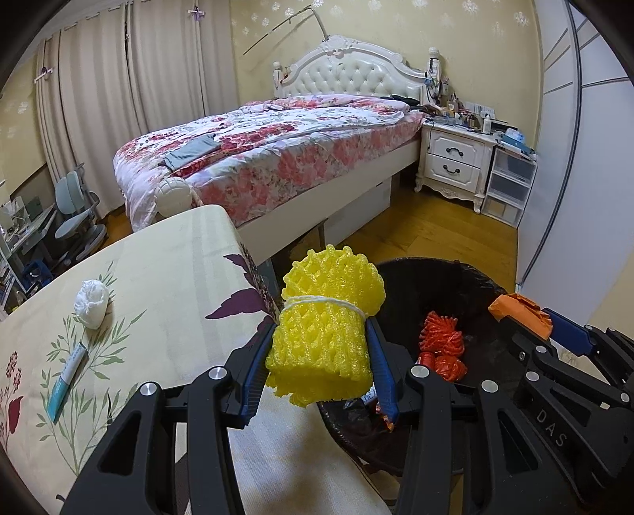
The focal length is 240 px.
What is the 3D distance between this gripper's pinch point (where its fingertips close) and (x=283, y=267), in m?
0.901

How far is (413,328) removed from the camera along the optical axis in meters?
0.334

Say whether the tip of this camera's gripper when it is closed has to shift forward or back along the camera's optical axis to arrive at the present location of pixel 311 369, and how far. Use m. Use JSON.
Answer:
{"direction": "back", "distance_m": 0.048}

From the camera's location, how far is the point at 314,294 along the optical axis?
0.107m

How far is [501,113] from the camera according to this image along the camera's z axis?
1.194 m

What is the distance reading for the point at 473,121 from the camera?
4.263 feet

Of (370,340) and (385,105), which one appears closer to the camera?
(370,340)

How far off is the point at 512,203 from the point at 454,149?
1.835ft

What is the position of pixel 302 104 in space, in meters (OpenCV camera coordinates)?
(-0.114, -1.177, 1.491)

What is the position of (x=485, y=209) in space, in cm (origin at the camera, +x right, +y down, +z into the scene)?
(120.8, -40.8, 142.5)

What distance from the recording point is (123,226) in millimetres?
1784

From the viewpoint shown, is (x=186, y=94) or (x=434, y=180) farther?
(x=186, y=94)

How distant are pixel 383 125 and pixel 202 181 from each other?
0.957 metres

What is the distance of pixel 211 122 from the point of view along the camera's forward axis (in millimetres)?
1655

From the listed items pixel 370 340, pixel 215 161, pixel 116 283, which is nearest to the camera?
pixel 370 340

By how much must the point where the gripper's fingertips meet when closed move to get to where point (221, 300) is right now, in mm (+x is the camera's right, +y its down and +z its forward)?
(-83, -5, 66)

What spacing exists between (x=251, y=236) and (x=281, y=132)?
381mm

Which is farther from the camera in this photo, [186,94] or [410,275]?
[186,94]

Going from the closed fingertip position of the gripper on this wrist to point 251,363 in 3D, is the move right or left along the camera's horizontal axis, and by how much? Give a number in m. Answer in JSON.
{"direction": "left", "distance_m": 0.024}

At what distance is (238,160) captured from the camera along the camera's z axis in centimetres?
60.3

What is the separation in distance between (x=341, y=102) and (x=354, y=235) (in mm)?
980

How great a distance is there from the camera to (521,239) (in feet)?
3.644

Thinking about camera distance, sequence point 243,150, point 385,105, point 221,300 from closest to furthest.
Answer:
point 221,300 < point 243,150 < point 385,105

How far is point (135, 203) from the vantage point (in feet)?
1.665

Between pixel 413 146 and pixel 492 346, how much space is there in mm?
1554

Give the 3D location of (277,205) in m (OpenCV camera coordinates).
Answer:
(-0.134, -0.198, 0.774)

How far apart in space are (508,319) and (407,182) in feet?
6.219
